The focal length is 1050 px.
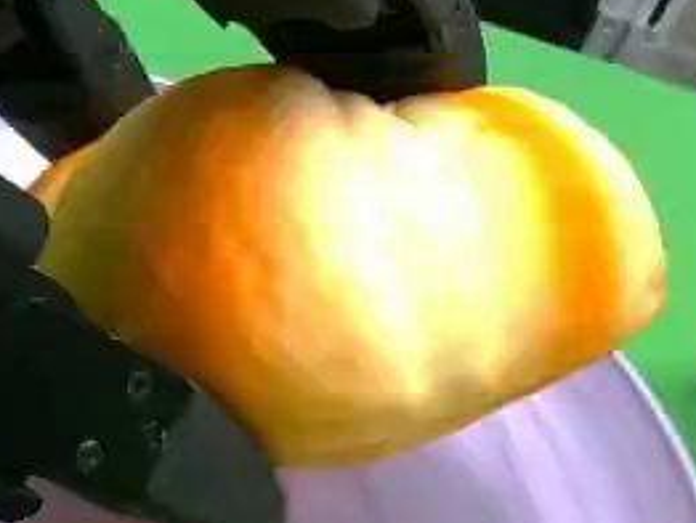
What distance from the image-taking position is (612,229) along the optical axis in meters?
0.146

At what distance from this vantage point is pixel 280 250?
0.395 ft

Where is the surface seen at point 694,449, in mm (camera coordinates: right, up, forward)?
(87, -47, 276)

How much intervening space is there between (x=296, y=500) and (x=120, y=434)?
0.335 feet

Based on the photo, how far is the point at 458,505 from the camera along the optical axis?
21.7 centimetres

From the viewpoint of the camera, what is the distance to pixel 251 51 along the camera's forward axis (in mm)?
407

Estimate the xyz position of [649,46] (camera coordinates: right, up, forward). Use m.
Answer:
(0.281, 0.203, 0.981)

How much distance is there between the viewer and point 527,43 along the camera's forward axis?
559 millimetres

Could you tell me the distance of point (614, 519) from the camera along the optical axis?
221 mm

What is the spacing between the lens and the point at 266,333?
0.119m

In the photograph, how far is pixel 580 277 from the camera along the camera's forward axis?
143mm
